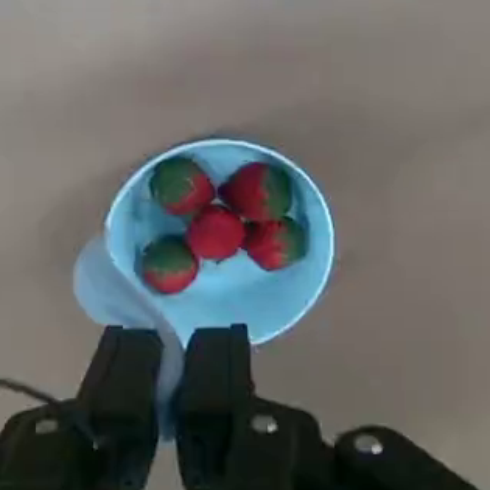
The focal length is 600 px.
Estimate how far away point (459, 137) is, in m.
0.352
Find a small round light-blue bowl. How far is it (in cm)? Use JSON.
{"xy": [232, 293], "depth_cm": 35.7}
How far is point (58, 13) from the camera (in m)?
0.319
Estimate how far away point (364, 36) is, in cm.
33.2
